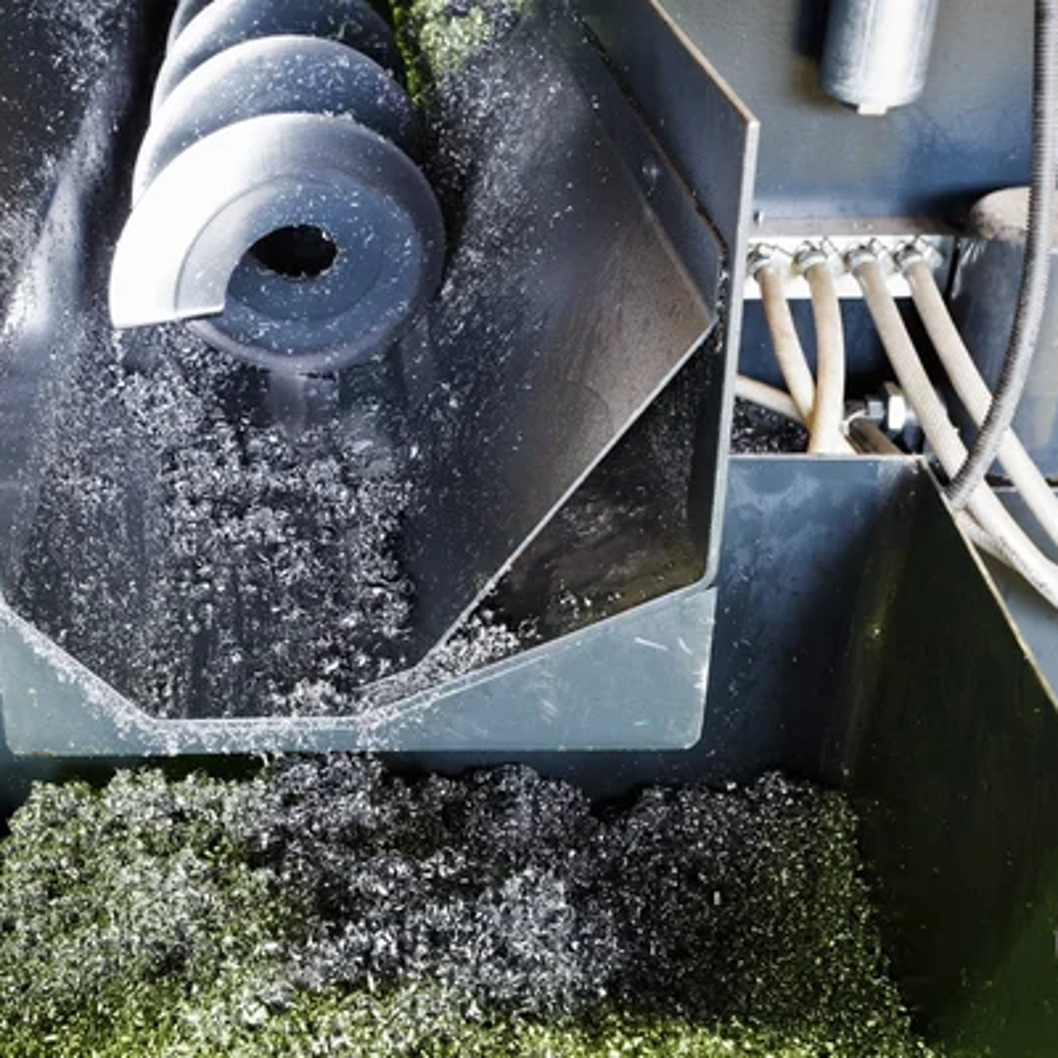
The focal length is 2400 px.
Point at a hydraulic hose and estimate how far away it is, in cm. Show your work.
Location: (826, 358)
Opposite edges: (823, 255), (831, 450)
Size in pixels = sqrt((831 - 823)^2 + (450 - 255)^2) = 195 px
True size: about 11.0 cm
Depth = focal length * true size / size in pixels = 2400 * 11.0 / 195 = 135.4 cm
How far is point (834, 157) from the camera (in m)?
1.436
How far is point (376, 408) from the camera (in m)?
1.256
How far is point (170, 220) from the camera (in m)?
1.111
